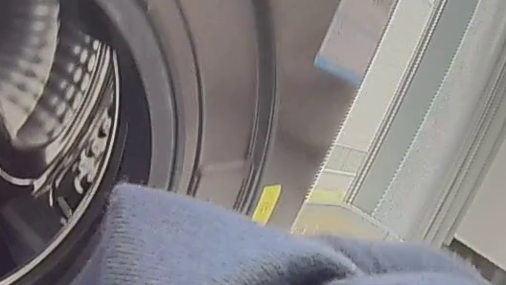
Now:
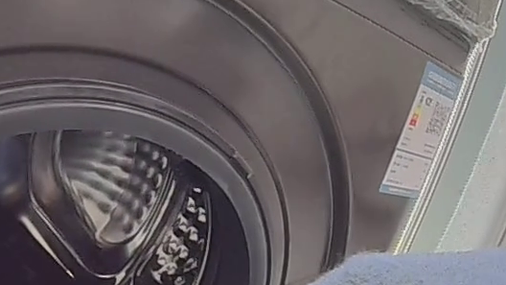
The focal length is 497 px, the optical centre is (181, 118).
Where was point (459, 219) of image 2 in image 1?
[410, 165]
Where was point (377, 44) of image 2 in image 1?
out of view
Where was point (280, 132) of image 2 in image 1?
out of view
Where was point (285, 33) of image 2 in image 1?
out of view
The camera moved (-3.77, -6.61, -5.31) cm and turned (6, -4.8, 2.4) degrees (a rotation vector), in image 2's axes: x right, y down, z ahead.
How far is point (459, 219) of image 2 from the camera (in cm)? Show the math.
In image 1: (410, 165)
Lens distortion: too large to triangulate
Depth ≈ 171.7 cm
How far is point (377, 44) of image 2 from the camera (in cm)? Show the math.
In image 1: out of view, so can't triangulate
Depth ≈ 32.4 cm
